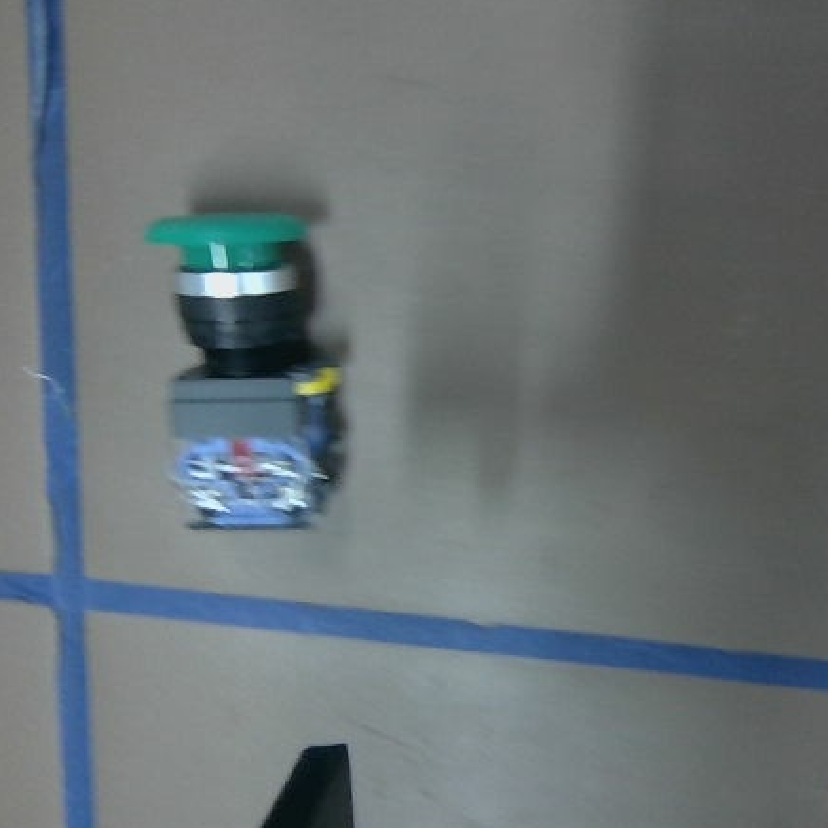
- How far to the left or right of where the gripper is pointing is the green cap at (242, 242)? [cm] Roughly is fine. Leave out the unit. Use signs: + is right.
= -9
- How far into the scene is the green cap at (242, 242), counting from the camera? [cm] Roughly is fine. Leave out the unit.
= 21
